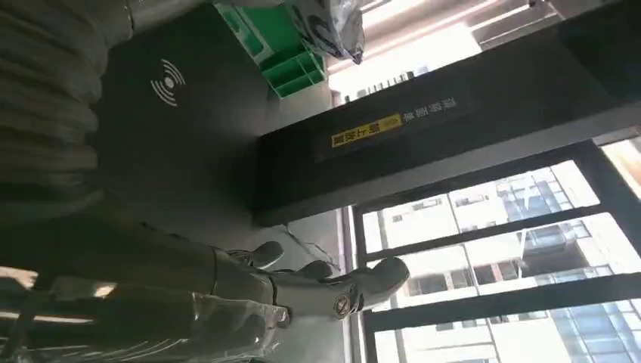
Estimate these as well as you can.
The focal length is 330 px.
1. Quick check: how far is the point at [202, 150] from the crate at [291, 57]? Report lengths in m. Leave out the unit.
0.318
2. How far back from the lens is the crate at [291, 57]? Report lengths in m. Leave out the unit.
0.615
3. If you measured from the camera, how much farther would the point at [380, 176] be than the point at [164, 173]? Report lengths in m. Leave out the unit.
0.063
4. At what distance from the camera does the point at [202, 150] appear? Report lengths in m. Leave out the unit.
0.380
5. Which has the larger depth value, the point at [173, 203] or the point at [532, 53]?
point at [532, 53]
